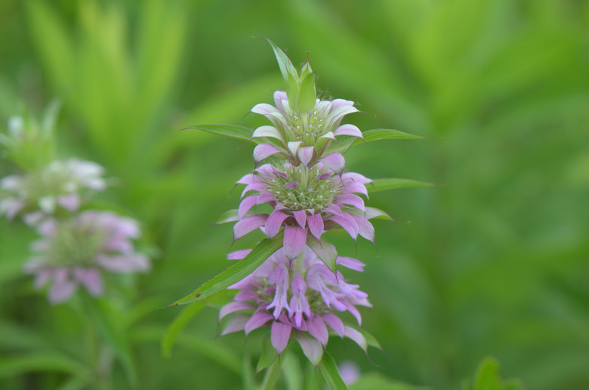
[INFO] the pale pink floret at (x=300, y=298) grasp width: 2 inches
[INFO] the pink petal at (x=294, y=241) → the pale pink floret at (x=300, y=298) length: 1 inch
